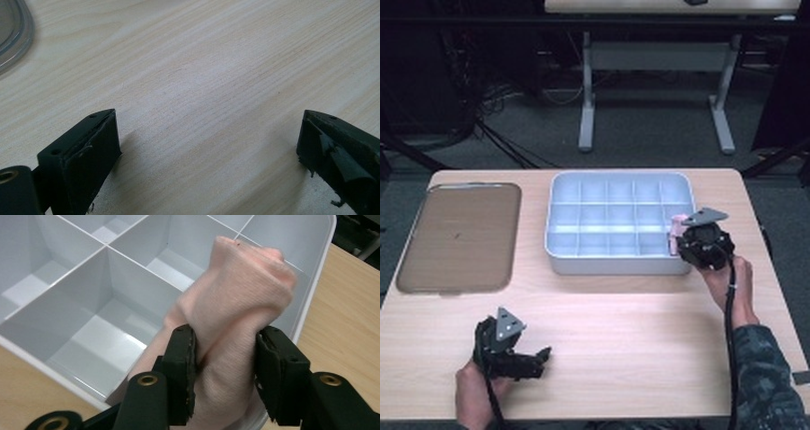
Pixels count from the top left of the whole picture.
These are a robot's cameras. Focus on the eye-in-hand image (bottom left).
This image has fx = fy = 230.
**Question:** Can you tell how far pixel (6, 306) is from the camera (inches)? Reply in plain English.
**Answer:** Looks like 6.9 in.

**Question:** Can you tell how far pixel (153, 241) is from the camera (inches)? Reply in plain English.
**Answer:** Looks like 8.0 in.

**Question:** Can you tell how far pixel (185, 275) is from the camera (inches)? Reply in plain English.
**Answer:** Looks like 8.8 in.

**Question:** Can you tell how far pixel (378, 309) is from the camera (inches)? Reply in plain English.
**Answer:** Looks like 10.4 in.

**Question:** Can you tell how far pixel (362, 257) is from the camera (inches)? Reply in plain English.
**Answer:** Looks like 49.5 in.

